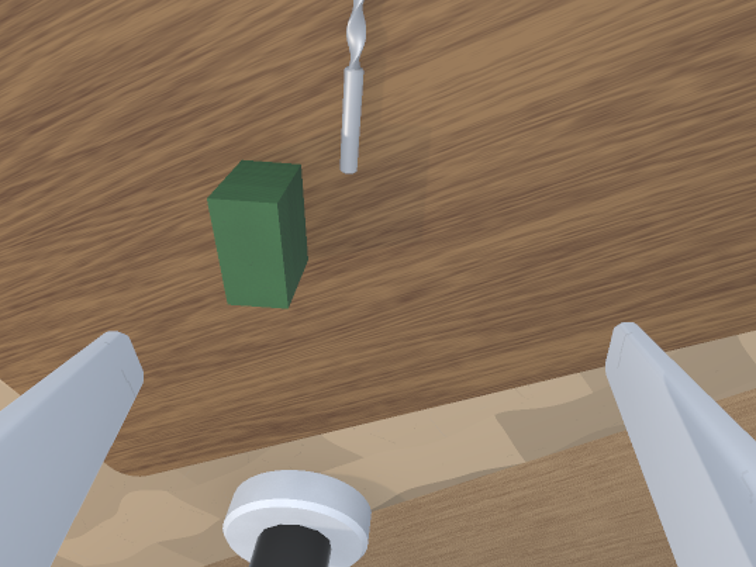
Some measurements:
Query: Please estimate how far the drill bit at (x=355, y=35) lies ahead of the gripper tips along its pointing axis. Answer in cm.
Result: 8.4
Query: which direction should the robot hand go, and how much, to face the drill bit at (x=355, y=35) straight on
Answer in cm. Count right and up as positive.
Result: (-0.9, +5.3)
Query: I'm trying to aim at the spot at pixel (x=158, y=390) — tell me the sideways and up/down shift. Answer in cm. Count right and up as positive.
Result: (-12.7, -12.2)
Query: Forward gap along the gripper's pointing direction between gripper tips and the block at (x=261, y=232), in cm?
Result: 6.2
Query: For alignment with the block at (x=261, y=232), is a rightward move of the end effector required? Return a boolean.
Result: False
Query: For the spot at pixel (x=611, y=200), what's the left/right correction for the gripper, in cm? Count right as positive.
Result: +8.5
